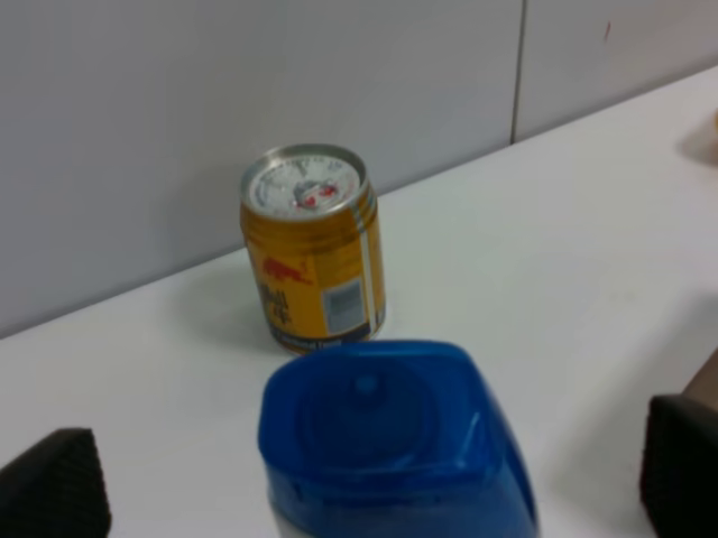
**Estimate the distance between the camera and point (85, 228).**
I'd estimate 16.0 in.

**How far into the scene is point (513, 336), counting from the camera?**
It's about 15.6 in away.

**quick check: point (716, 137) or point (540, 353) closer to cam?**
Point (540, 353) is the nearer one.

**Depth of point (324, 116) from the viewer?**
It's about 18.4 in away.

**Compute the depth of point (219, 450) in camera coordinates.**
Maybe 13.5 in.

**I want to know how far point (252, 454) is from the camera.**
Point (252, 454) sits about 13.4 in away.

